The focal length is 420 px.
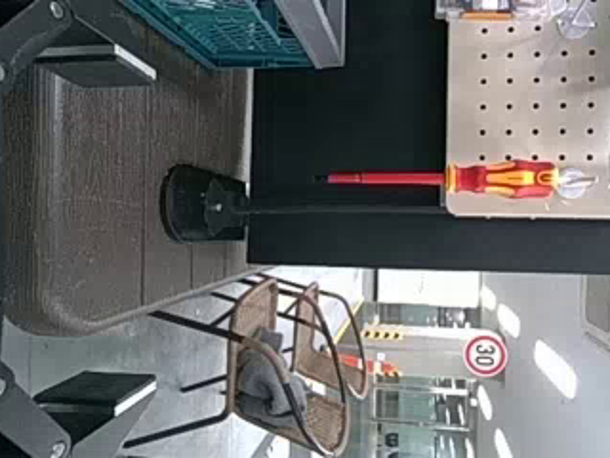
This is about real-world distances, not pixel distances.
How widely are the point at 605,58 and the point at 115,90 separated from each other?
0.489 metres

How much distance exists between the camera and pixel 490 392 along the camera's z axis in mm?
4246

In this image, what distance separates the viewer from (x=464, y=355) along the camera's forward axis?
14.219 ft

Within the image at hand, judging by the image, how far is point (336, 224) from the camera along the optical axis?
0.543m

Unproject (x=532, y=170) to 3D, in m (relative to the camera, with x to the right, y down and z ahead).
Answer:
(0.203, -0.052, 0.348)

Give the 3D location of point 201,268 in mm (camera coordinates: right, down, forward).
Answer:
(-115, 44, 483)

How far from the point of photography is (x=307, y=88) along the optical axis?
559mm

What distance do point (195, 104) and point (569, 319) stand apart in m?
3.305

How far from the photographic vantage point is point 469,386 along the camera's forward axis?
434.0cm

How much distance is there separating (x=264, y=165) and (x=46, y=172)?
1.057 feet

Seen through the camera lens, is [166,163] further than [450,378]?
No

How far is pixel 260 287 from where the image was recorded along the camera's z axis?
1.548 metres

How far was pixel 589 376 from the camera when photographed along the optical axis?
98.95 inches

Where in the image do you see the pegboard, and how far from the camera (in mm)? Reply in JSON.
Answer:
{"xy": [530, 105], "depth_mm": 439}

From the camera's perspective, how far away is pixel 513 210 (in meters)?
0.448

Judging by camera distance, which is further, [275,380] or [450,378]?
[450,378]

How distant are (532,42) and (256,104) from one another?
0.354 meters

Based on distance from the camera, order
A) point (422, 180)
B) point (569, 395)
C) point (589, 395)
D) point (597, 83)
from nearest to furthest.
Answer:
point (422, 180)
point (597, 83)
point (589, 395)
point (569, 395)

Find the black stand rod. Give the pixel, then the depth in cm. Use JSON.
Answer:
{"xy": [342, 207], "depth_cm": 50.6}
